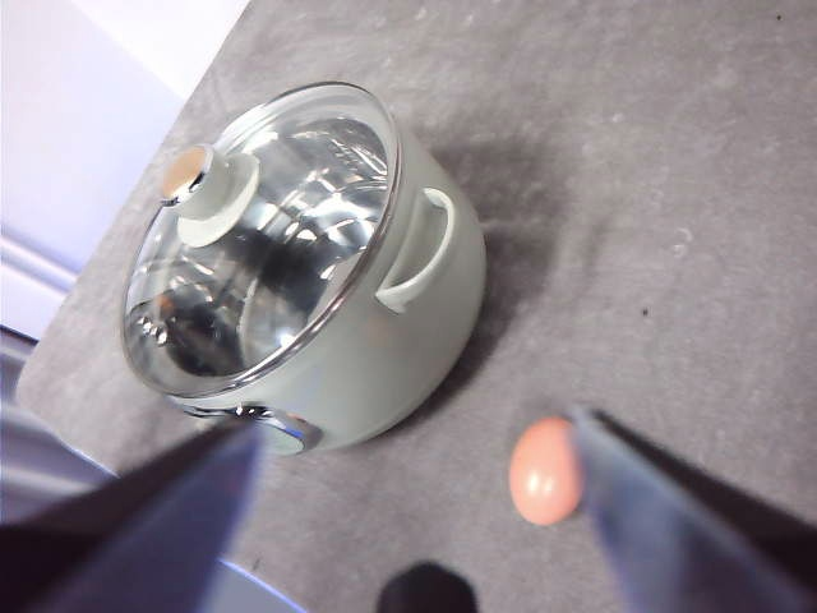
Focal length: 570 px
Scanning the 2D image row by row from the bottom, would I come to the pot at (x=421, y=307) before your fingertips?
no
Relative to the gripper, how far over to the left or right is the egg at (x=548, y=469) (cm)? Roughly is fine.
right 7
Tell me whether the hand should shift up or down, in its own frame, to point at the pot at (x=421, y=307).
down
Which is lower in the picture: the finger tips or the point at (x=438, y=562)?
the point at (x=438, y=562)
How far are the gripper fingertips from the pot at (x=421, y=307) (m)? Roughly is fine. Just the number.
0.21
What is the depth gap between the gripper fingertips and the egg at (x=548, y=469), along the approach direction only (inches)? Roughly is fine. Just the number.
6
